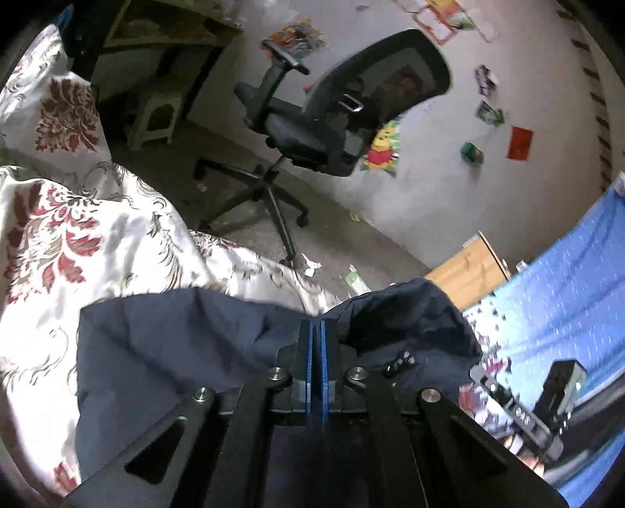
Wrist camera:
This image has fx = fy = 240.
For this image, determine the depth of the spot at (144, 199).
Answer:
29.2 centimetres
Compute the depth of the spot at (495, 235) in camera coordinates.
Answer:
204.6 centimetres
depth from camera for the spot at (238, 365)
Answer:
16.5 centimetres
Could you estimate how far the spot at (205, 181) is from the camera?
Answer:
101.1 centimetres
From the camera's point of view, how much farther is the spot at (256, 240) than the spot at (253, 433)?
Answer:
98.7 centimetres
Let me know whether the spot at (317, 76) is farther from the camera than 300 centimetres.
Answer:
no
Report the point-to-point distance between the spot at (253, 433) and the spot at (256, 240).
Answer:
102.6 centimetres
